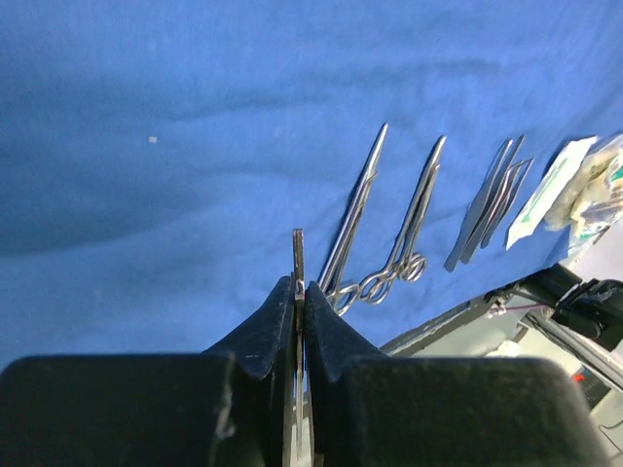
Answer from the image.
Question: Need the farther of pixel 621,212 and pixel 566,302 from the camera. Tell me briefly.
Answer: Farther: pixel 566,302

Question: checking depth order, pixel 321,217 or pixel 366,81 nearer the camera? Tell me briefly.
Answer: Pixel 366,81 is closest.

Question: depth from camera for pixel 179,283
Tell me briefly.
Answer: The camera is 185 mm from pixel 179,283.

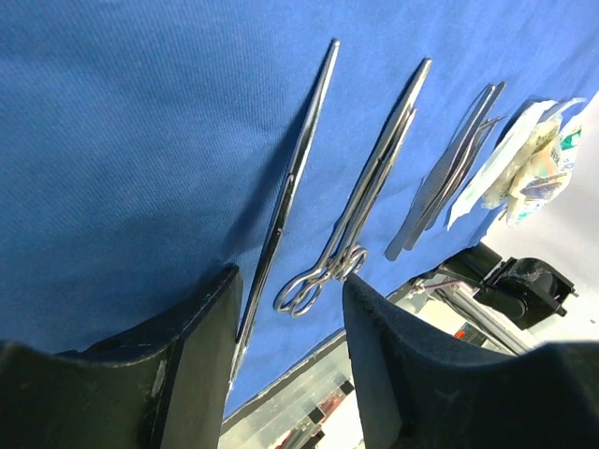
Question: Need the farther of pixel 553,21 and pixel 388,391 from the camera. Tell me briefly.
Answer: Farther: pixel 553,21

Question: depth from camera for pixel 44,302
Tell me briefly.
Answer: The camera is 87 mm from pixel 44,302.

